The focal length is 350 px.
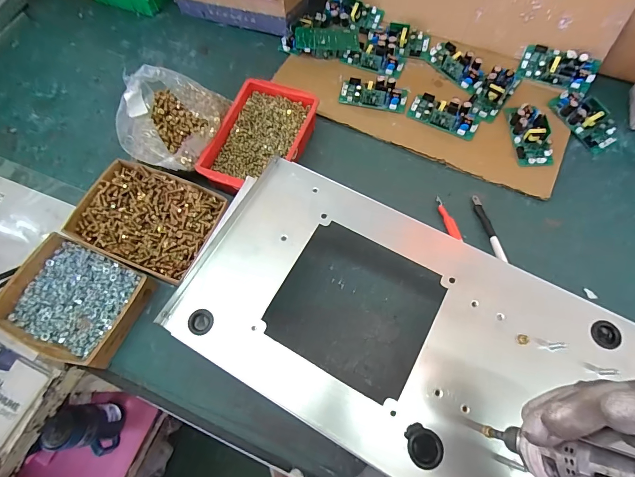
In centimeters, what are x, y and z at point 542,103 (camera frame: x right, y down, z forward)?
(39.3, -23.5, 60.8)

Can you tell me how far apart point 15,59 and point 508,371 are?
3.213 feet

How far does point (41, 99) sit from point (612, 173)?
102.1cm

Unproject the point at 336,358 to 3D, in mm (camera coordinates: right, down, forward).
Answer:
(26, 163, 471)

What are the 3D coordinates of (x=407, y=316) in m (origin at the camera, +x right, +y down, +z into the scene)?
(0.125, 0.108, 0.484)

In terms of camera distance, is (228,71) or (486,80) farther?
(228,71)

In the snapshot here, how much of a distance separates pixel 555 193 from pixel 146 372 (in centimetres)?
66.1

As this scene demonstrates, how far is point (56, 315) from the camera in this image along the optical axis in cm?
49.5

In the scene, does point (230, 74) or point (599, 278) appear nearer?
point (599, 278)

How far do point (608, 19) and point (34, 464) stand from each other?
1425 mm

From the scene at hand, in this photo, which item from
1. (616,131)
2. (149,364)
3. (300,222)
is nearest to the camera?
(300,222)

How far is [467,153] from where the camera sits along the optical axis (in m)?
0.582

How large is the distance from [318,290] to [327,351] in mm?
86

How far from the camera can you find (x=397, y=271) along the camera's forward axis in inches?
20.00

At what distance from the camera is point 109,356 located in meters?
0.467

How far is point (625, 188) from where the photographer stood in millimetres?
550

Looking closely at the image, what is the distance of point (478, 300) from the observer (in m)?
0.346

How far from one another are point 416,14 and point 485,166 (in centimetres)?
34.2

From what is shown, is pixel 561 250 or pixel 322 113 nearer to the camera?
pixel 561 250

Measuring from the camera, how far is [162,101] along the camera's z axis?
1.890ft

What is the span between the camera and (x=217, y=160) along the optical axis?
0.557 meters

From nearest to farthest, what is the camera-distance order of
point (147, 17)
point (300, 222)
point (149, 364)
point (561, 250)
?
point (300, 222) → point (149, 364) → point (561, 250) → point (147, 17)

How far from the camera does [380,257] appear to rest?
1.698 feet
